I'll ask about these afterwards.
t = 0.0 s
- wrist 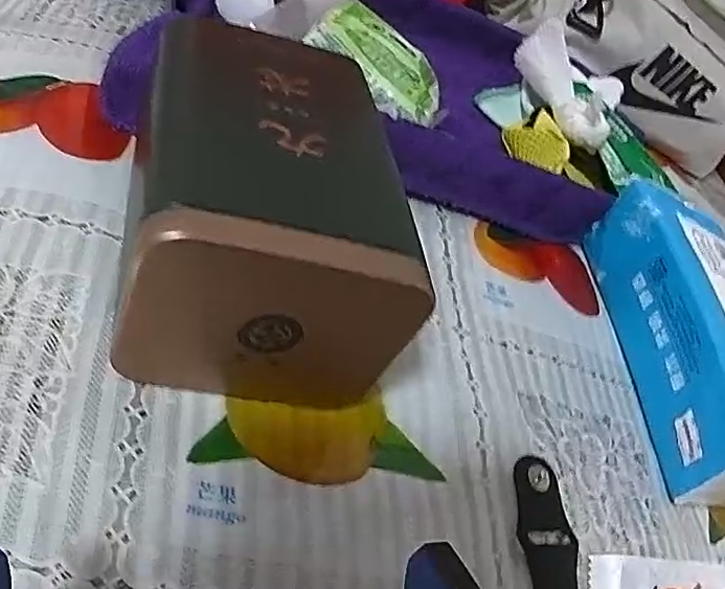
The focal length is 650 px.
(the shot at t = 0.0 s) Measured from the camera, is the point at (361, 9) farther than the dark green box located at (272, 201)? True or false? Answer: True
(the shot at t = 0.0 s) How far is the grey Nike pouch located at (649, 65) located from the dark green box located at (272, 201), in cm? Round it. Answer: Roughly 48 cm in a straight line.
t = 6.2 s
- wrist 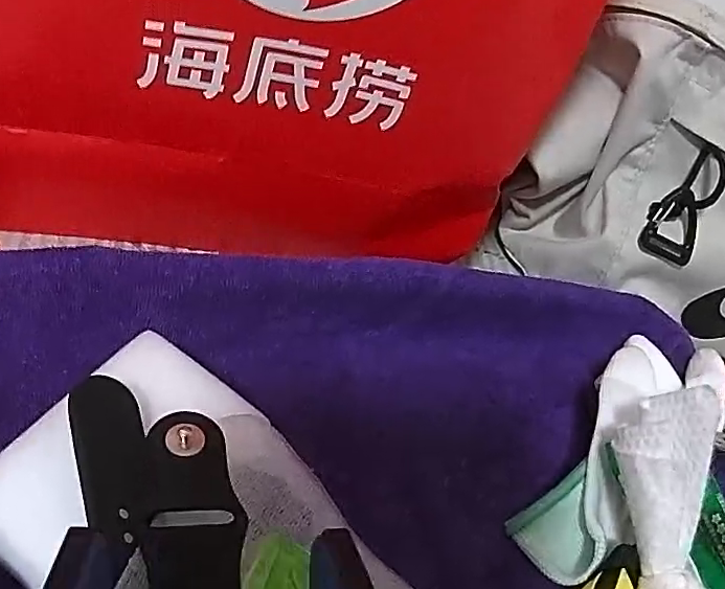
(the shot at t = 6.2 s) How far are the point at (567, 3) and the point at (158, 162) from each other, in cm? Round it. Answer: ~17 cm
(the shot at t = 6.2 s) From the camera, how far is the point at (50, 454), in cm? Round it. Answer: Its depth is about 15 cm.
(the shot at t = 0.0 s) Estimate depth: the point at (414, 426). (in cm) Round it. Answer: Roughly 22 cm from the viewpoint.
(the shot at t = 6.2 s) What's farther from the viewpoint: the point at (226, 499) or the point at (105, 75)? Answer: Looks like the point at (105, 75).
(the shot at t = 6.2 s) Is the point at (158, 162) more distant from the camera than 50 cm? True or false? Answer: False
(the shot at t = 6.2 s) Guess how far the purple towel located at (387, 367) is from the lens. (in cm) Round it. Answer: Approximately 26 cm.
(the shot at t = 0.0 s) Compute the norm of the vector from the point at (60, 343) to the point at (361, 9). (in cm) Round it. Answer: Close to 24 cm.
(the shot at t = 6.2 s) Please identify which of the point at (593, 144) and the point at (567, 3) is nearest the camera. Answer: I'd say the point at (567, 3).
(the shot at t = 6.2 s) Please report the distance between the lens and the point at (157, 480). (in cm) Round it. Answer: Roughly 15 cm.
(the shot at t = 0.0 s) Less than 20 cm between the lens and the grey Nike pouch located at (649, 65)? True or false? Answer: False
